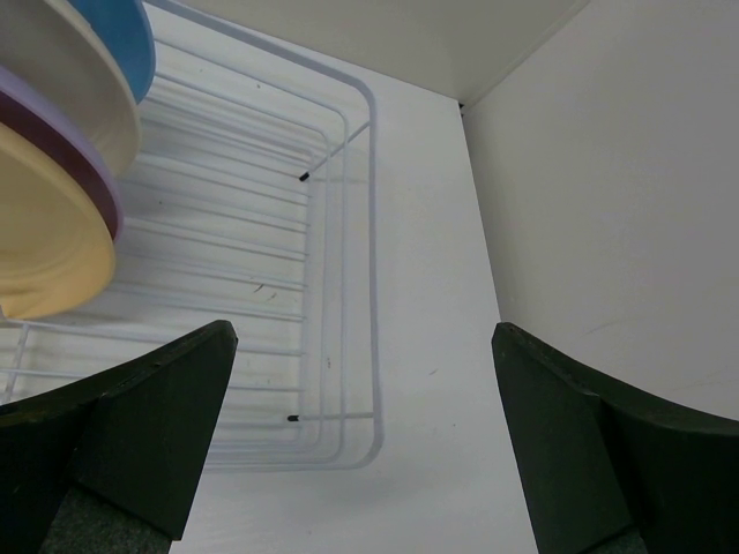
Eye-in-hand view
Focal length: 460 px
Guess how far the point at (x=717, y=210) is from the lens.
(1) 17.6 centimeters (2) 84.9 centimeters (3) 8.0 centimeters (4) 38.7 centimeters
4
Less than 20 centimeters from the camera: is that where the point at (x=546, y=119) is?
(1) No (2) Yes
1
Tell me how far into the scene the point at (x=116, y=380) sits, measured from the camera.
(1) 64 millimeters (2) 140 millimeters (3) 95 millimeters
3
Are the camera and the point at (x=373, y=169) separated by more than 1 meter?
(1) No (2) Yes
1
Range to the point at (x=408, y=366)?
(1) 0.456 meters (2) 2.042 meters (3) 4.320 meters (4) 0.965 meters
1
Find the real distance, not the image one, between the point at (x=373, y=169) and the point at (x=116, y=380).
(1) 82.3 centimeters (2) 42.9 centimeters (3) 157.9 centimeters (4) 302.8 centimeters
2
